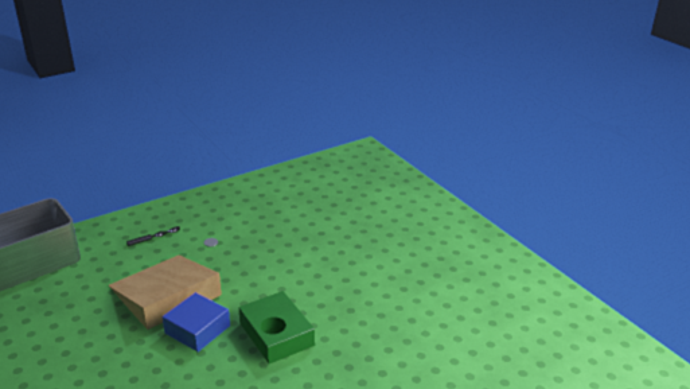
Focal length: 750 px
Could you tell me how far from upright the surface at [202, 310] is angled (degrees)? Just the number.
90

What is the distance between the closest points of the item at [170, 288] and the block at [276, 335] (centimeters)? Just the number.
6.2

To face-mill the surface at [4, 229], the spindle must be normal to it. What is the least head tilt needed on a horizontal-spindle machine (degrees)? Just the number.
0

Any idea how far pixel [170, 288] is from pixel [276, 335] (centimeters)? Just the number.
16.2

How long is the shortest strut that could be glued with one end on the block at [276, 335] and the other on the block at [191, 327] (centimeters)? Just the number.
1.2

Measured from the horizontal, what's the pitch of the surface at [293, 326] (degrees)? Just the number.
1

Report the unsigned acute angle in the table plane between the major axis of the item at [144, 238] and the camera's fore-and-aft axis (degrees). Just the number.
59

